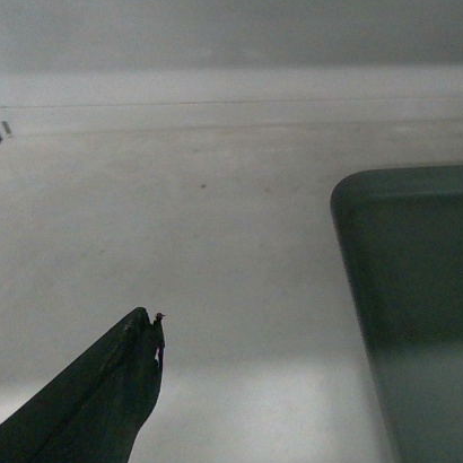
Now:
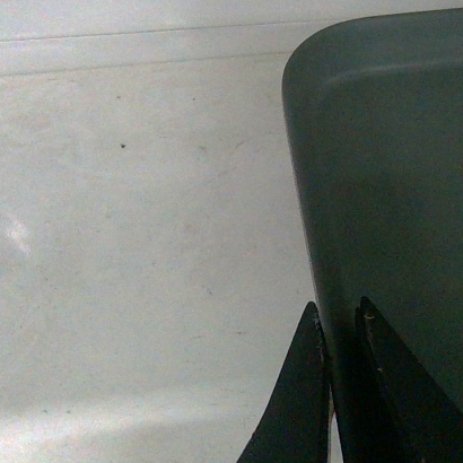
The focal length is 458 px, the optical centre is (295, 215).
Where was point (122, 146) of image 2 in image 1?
[202, 186]
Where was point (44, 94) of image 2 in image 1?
[135, 146]
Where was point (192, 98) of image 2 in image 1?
[255, 154]
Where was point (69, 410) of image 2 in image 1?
[179, 373]
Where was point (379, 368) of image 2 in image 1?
on the gripper
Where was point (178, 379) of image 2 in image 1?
[265, 353]
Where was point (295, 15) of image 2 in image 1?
[337, 95]
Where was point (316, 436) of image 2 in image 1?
on the gripper
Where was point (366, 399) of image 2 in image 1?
on the gripper
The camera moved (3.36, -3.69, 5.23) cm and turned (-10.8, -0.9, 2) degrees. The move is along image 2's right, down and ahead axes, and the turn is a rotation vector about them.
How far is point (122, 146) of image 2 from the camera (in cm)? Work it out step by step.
Same point in image 1: (202, 186)
Lens distortion: small
Without the rotation = (202, 186) rotated by (10.8, 0.9, -2) degrees = (204, 101)
Shift in x = 204 − 122 = 82 px
Pixels from centre = 204 − 295 = -91 px
Depth = (focal length × move right − pixels from centre × move ahead) ÷ shift = (458 × 3.36 − (-91) × 5.23) ÷ 82 = (1538.88 − (-475.93)) ÷ 82 = 2014.81 ÷ 82 = 24.6 cm
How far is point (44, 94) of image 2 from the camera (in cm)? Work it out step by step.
Same point in image 1: (135, 146)
Lens distortion: small
Without the rotation = (135, 146) rotated by (10.8, 0.9, -2) degrees = (132, 61)
Shift in x = 132 − 44 = 88 px
Pixels from centre = 132 − 295 = -163 px
Depth = (focal length × move right − pixels from centre × move ahead) ÷ shift = (458 × 3.36 − (-163) × 5.23) ÷ 88 = (1538.88 − (-852.49)) ÷ 88 = 2391.37 ÷ 88 = 27.2 cm
